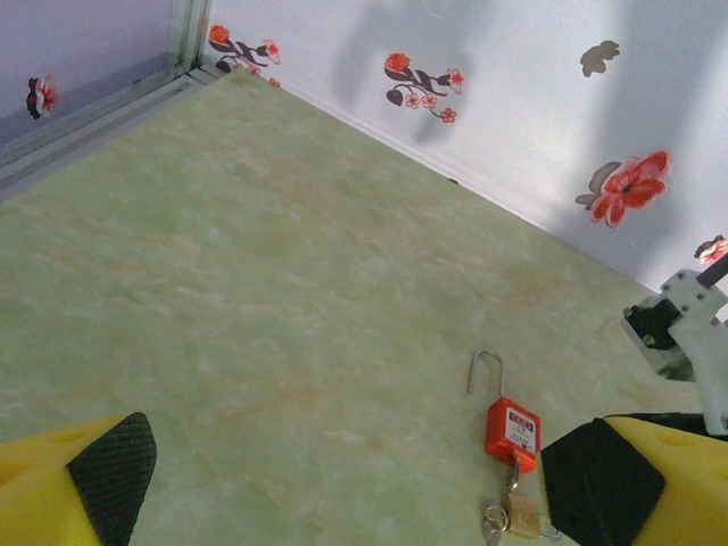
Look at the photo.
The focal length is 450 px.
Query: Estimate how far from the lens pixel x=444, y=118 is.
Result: It's about 596 mm away.
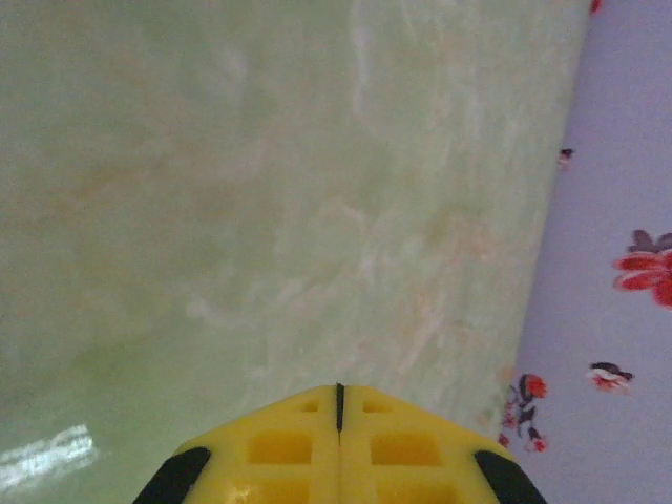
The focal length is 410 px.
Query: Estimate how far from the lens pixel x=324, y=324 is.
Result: It's about 157 mm away.
